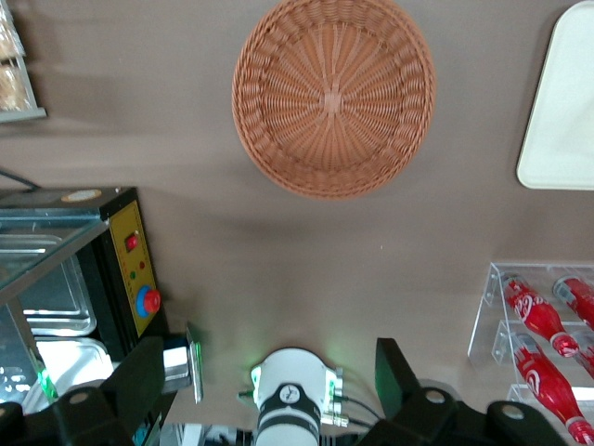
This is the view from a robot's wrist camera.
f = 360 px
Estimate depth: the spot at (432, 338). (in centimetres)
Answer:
74.0
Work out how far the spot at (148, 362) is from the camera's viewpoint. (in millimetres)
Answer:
134
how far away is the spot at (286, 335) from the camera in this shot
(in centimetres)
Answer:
76.0
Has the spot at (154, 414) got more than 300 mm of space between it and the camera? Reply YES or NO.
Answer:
YES
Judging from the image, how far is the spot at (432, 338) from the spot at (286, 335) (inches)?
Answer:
11.9
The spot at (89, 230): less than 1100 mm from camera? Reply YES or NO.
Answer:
YES
